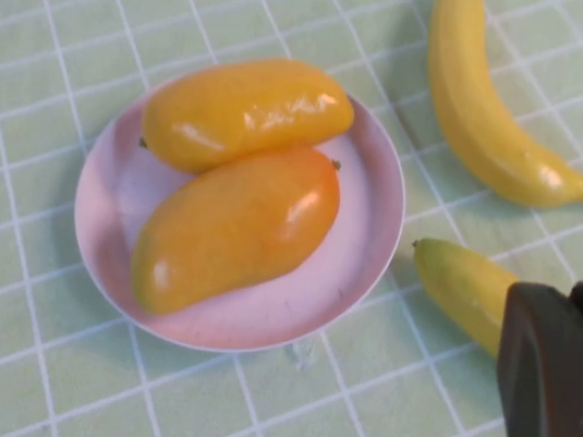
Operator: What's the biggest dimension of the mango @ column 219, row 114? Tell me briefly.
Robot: About 11.2 cm.
